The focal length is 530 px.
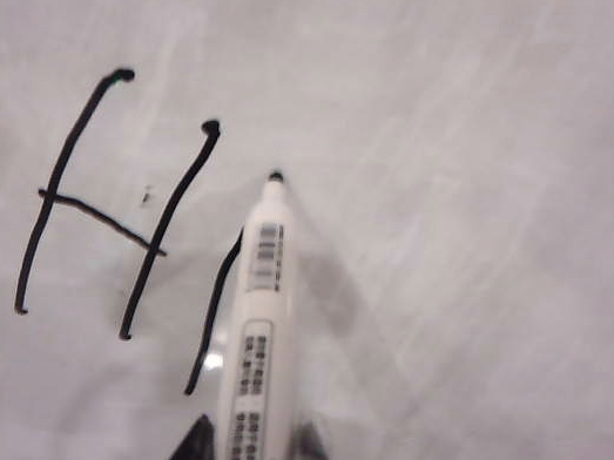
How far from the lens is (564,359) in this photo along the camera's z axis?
0.17 meters

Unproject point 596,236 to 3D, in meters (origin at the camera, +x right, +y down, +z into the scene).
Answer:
(0.085, 0.002, 0.159)

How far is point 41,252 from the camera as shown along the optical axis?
0.18 meters

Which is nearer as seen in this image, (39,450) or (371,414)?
(371,414)

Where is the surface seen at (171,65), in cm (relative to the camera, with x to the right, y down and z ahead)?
(-4.0, -4.9, 15.8)

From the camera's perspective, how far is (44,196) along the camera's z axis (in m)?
0.18

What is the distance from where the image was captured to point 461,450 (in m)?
0.19

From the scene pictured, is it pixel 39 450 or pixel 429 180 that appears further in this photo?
pixel 39 450

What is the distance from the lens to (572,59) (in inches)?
5.73

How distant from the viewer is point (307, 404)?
19.0 centimetres

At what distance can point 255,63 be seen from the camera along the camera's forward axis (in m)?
0.15

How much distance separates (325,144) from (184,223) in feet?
0.17

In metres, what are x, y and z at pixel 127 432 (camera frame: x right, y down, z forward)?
(-0.068, 0.077, 0.203)

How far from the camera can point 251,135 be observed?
161 millimetres

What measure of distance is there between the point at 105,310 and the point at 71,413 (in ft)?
0.16

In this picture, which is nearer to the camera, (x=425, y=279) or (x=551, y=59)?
(x=551, y=59)

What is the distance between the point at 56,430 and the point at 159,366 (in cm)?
5.4

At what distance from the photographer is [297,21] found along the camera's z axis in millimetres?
150

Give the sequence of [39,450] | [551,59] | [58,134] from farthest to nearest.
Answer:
[39,450], [58,134], [551,59]

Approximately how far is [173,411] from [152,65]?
0.402 ft

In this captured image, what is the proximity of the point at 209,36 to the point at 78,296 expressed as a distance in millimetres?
100

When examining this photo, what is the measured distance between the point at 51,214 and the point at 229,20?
0.286 ft

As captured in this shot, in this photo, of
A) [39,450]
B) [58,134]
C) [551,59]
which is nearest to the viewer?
[551,59]
